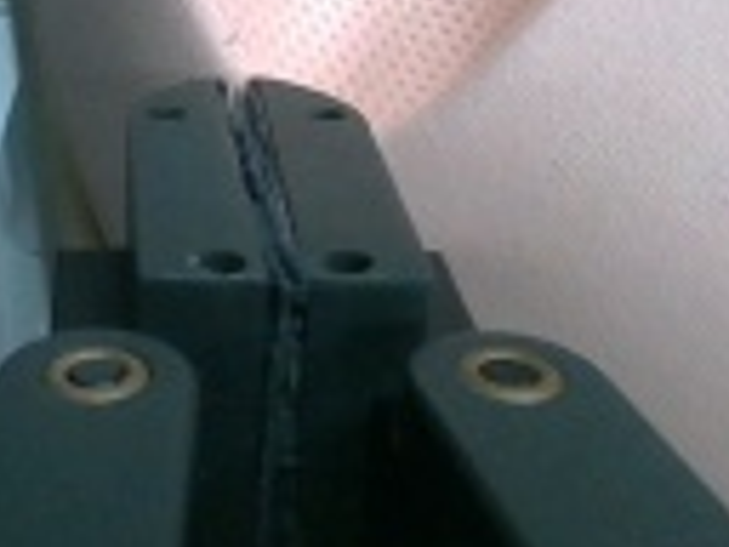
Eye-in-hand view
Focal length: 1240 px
* **the point at (367, 498) depth:** 85 mm.
* **the point at (412, 521) range from camera:** 80 mm.
* **sensor-to-point at (617, 538) distance:** 65 mm.
* **the point at (122, 356) z-depth:** 77 mm.
* **depth to the point at (122, 532):** 62 mm.
